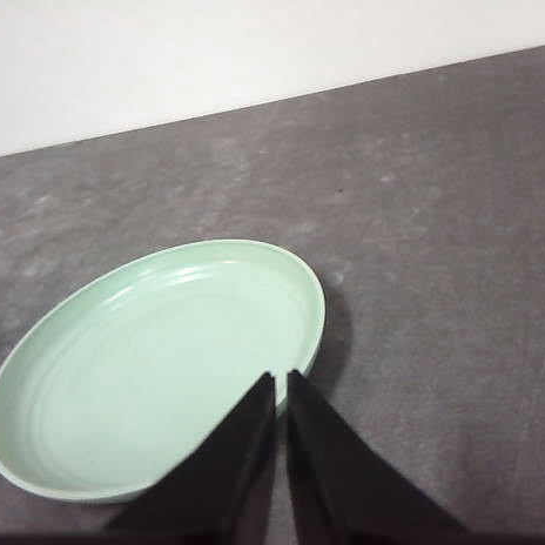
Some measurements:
Question for the scene: gripper goes 90 mm ahead in its facing direction — is the green plate at pixel <154, 362> still beyond it? (yes/no)
yes
how much do we shift the wrist sideways to center the fingers on the green plate at pixel <154, 362>
left 78 mm
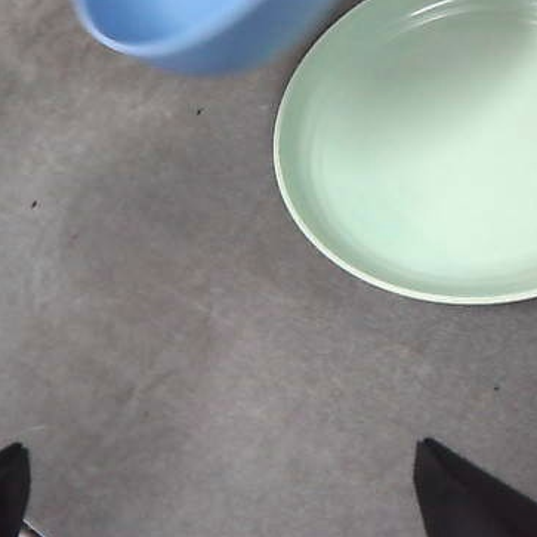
Question for the scene: gripper goes 400 mm ahead in its facing direction — is the bowl at pixel <203, 2> still beyond it? (yes/no)
no
how much do we shift the wrist sideways to center the fingers on the plate at pixel <483, 129>
right 137 mm
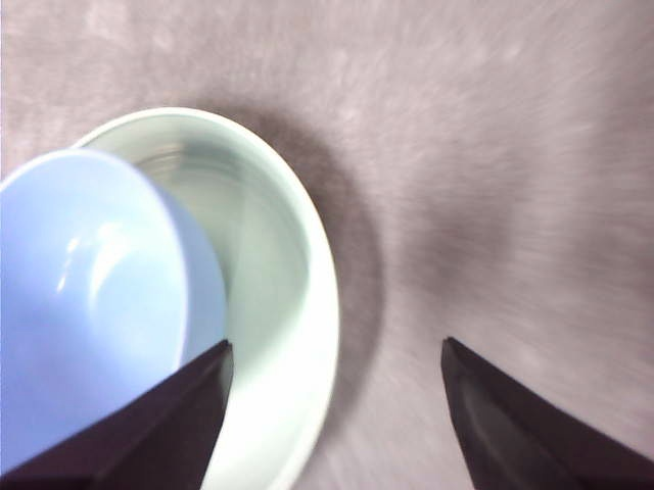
Question for the scene: gripper goes 180 mm ahead in its facing direction — is the plate at pixel <291, 296> still beyond it? (yes/no)
no
how much do we shift the wrist sideways to center the fingers on the bowl at pixel <93, 307>
left 122 mm
